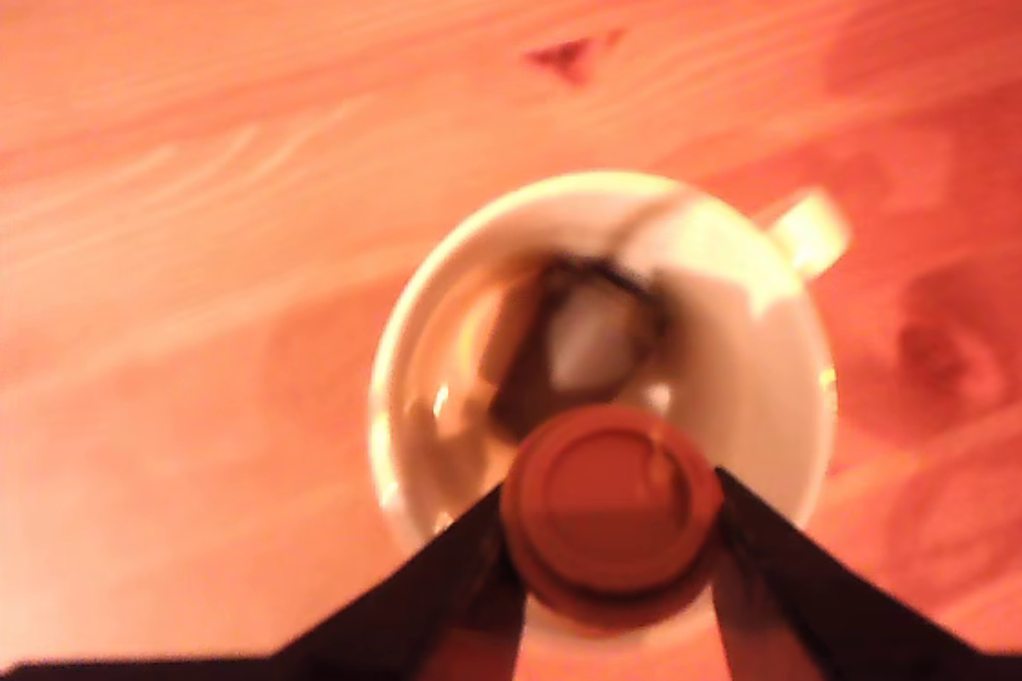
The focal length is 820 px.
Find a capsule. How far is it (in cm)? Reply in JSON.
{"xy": [613, 512], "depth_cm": 10.5}
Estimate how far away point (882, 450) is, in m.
0.239
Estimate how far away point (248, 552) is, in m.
0.204
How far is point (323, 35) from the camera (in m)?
0.216
